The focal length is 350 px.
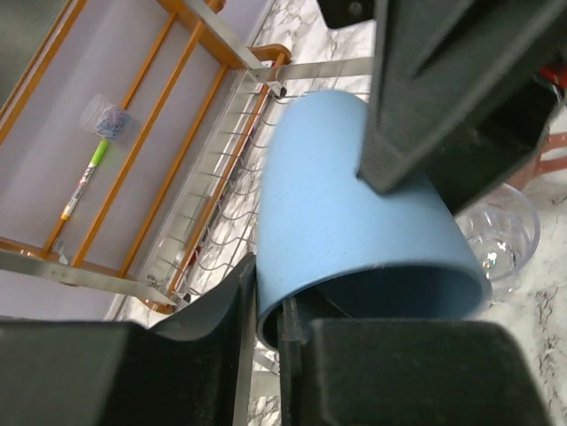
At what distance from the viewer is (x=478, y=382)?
3.0 centimetres

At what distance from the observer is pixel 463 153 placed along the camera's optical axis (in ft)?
0.52

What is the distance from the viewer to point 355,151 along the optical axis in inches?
4.63

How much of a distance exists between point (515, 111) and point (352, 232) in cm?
11.2

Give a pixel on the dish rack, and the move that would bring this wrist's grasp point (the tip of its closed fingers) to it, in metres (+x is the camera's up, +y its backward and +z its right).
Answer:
[213, 151], offset (0.124, -0.404, -0.110)

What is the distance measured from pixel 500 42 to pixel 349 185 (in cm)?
5.2

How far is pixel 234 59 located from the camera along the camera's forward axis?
2.277 feet

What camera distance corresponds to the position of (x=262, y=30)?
729 millimetres

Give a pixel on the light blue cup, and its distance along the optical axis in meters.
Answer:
(354, 213), 0.097 meters

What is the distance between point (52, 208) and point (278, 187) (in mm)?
573

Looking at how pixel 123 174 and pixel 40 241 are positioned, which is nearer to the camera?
pixel 123 174

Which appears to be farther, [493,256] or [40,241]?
[40,241]

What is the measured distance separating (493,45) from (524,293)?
282mm

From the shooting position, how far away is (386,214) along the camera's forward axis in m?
0.10

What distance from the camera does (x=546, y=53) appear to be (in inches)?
3.47

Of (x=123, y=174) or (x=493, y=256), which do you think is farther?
(x=123, y=174)

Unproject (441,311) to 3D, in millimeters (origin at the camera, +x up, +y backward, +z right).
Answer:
(-34, -127, 57)

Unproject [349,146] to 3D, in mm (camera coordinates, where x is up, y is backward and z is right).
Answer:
(24, -119, 22)

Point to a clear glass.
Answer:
(505, 231)

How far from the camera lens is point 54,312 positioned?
603mm
